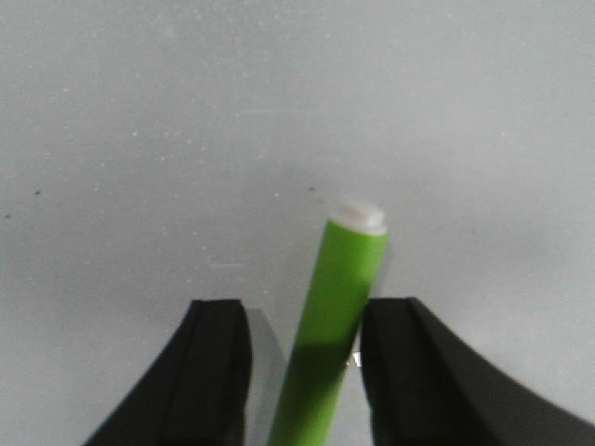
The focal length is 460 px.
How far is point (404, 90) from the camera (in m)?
0.112
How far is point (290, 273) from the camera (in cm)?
12.0
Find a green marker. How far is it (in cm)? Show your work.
Pixel: (354, 239)
Opposite edges: (301, 319), (354, 335)
Size in the image = √((354 - 301)² + (335 - 319)²) = 55 px
Real size ≈ 1.3 cm
Depth = focal length · real size / size in the image = 460 · 1.3 / 55 = 10.9 cm
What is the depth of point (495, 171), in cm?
11.4
